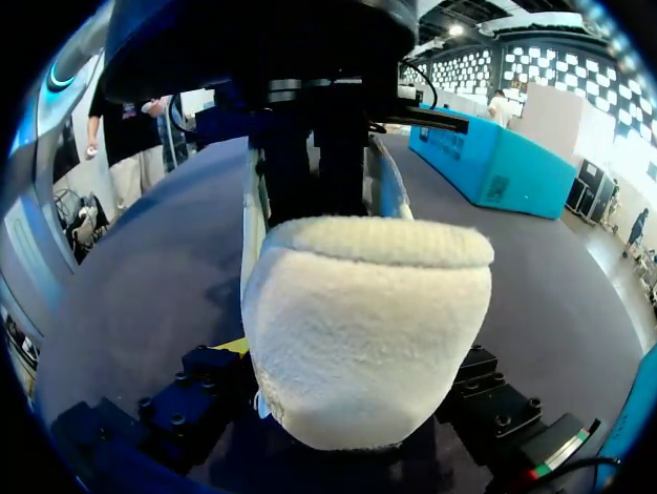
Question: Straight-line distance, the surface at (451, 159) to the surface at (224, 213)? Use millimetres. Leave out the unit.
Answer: 399

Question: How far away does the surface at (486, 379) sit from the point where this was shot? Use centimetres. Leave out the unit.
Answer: 5.5

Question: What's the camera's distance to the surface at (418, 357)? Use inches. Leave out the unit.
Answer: 2.0

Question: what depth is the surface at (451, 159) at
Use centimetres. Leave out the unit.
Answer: 35.0

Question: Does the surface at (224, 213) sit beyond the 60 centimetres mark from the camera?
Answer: No.

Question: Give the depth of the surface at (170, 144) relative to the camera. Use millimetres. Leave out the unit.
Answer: 1466

